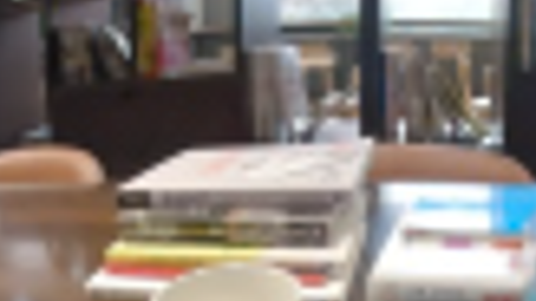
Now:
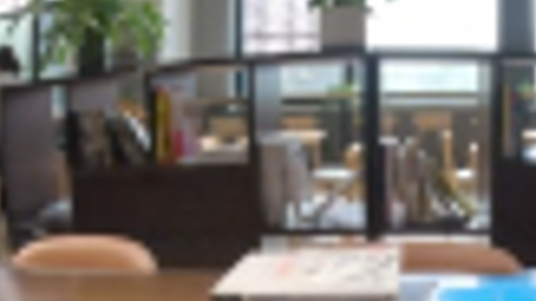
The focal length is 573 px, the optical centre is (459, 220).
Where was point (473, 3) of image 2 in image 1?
out of view
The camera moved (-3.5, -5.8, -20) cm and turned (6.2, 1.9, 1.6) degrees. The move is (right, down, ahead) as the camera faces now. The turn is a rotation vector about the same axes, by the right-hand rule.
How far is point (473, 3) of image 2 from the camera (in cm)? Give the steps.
Match in image 1: out of view, so can't triangulate
Depth by eye: about 626.4 cm
